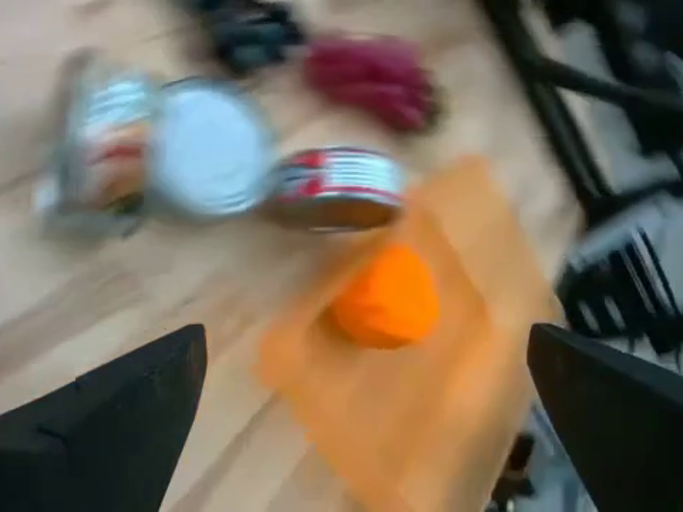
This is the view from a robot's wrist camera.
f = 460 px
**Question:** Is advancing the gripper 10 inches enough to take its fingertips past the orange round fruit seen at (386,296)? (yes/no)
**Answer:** yes

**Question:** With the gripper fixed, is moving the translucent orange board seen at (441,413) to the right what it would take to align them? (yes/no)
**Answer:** no

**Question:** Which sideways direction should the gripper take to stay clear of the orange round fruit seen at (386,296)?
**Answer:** left

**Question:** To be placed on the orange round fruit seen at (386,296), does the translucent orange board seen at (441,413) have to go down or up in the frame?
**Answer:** up

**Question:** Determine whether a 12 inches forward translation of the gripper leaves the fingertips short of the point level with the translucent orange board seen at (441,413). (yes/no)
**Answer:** no

